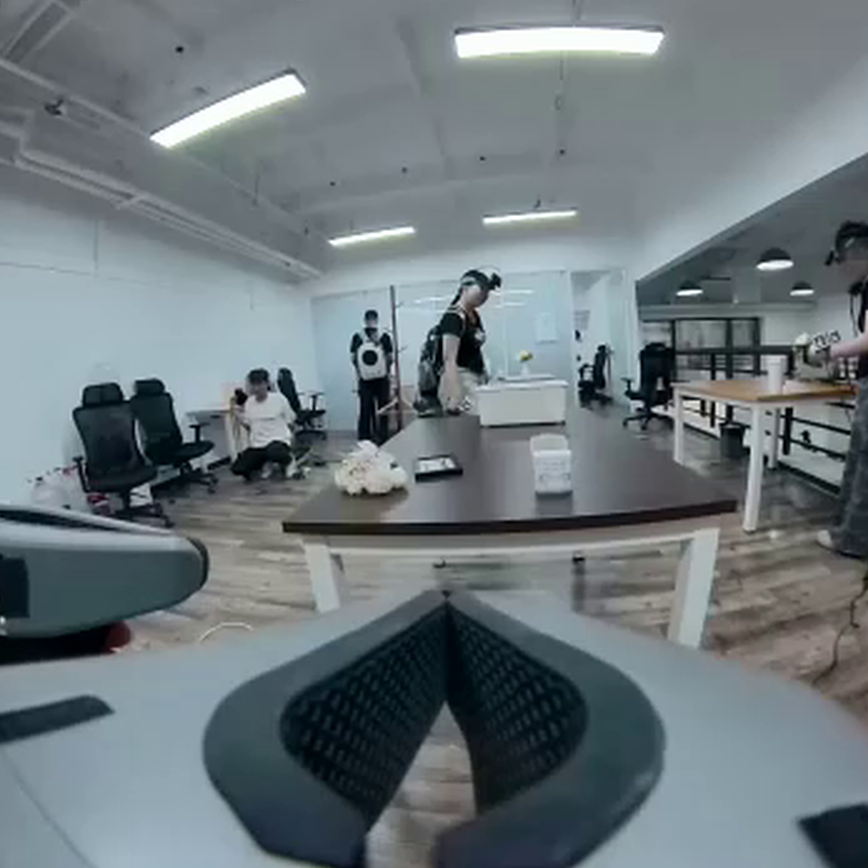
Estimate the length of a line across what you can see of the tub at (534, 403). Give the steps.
Actual size ~ 33.8 cm
Opposite edges: (476, 400), (566, 400)
Size in pixels = 566 - 476 = 90 px
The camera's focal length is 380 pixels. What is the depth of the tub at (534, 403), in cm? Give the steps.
Distance = focal length * actual size / size in pixels = 380 * 33.8 / 90 = 142.7 cm
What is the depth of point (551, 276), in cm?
535.5
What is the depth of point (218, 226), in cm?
370.9
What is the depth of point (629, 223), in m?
5.025
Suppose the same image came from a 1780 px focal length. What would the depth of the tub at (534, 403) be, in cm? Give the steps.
Distance = focal length * actual size / size in pixels = 1780 * 33.8 / 90 = 668.5 cm
